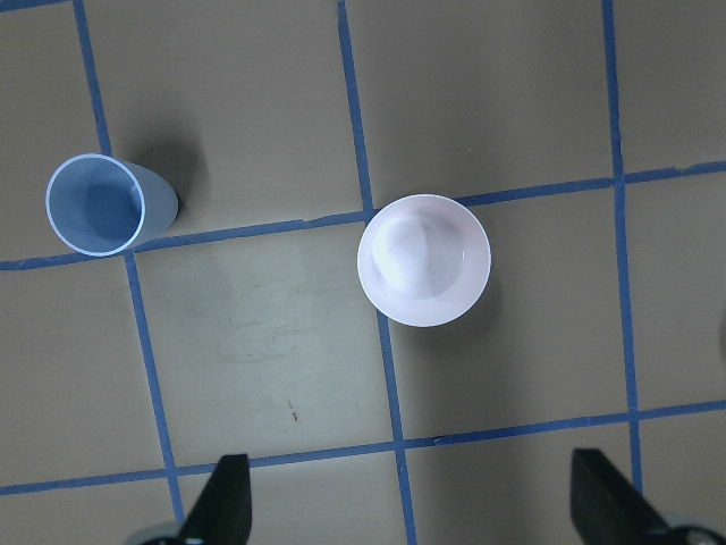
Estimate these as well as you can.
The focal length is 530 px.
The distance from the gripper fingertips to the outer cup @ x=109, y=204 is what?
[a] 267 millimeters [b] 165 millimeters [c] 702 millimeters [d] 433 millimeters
[d]

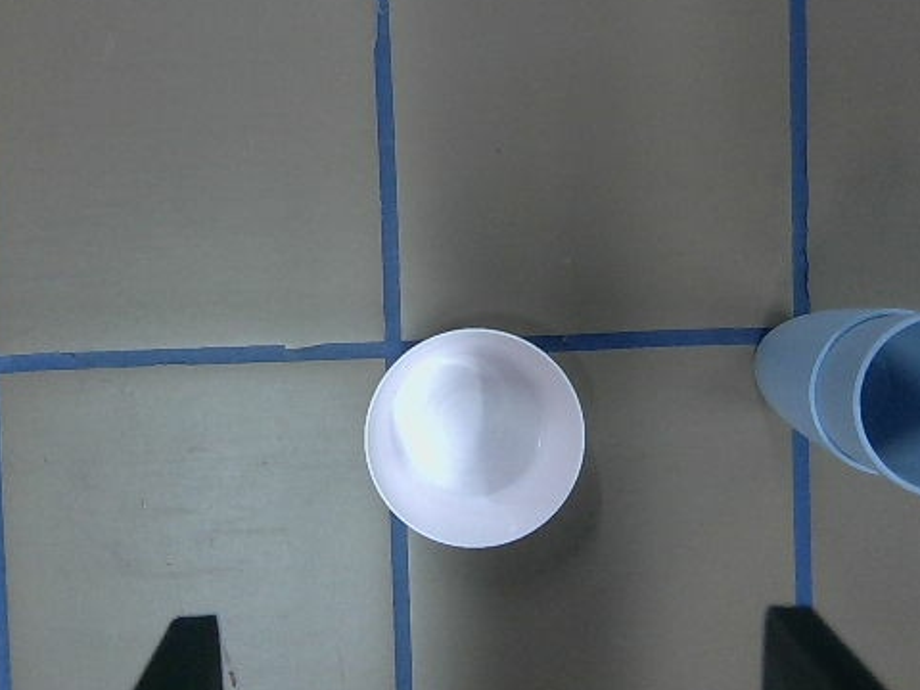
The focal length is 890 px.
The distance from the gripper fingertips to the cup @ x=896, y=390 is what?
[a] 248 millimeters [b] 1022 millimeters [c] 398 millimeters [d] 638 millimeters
[c]

